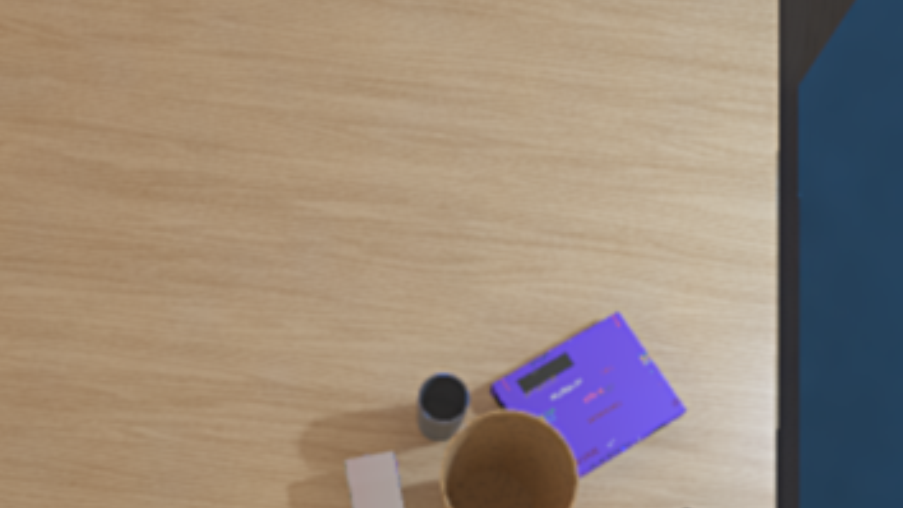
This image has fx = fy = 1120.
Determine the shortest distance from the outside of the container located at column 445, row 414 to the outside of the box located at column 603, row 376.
0.027 metres
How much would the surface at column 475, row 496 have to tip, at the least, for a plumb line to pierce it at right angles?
0 degrees
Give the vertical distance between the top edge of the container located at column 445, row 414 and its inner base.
0.056 metres
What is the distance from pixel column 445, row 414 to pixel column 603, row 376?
0.121 metres
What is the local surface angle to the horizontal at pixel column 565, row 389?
0 degrees
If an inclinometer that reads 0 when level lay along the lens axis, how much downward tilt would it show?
66 degrees
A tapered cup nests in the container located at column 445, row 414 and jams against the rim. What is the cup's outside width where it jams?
0.034 metres
